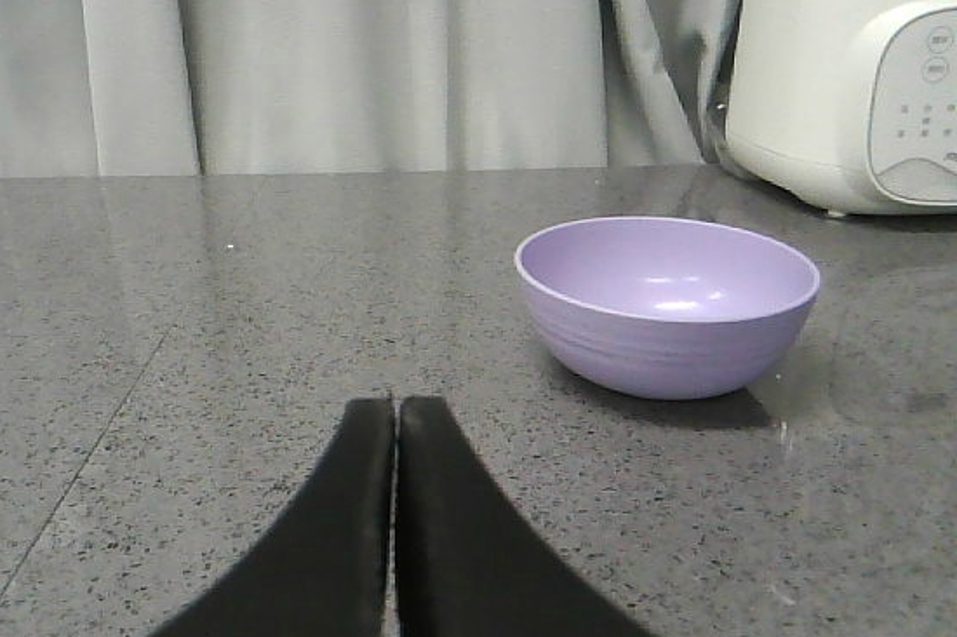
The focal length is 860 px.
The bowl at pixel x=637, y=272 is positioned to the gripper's right.
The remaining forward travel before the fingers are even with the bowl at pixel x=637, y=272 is 32.4 centimeters.
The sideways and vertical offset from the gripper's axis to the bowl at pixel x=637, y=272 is 13.1 centimeters to the right and 10.9 centimeters down.
